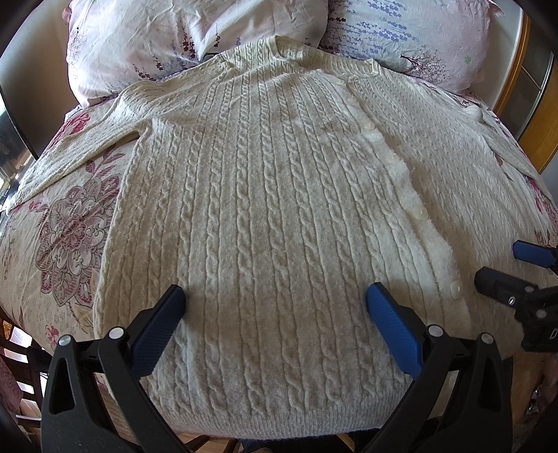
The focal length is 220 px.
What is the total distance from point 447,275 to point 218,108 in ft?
0.789

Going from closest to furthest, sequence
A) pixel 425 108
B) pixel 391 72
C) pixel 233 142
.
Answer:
pixel 233 142, pixel 425 108, pixel 391 72

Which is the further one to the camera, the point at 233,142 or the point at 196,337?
the point at 233,142

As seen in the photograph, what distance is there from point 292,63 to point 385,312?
325 mm

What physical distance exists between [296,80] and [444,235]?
9.79 inches

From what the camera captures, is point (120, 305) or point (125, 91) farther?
point (125, 91)

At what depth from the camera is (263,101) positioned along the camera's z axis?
203mm

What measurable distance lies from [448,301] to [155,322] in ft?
0.493

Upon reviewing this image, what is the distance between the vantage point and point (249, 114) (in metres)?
0.183

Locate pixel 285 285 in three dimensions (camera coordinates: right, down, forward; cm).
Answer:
(0.3, 3.0, 10.7)

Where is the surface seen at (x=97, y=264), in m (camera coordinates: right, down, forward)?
(-0.132, 0.028, 0.116)

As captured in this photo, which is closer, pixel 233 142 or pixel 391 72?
pixel 233 142

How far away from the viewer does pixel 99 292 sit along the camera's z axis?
0.092m

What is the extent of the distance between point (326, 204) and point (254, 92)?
17.0 centimetres

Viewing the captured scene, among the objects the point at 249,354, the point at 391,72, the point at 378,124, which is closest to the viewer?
the point at 249,354

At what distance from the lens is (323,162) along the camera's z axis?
148 millimetres

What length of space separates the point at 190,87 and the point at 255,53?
4.87 inches

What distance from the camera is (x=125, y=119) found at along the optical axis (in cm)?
20.5

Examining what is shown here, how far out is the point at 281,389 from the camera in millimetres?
79

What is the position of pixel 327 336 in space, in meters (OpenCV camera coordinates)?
(0.023, 0.053, 0.093)

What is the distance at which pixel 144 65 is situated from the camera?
23.6cm

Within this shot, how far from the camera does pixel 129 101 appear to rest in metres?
0.201

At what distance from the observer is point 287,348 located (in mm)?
90
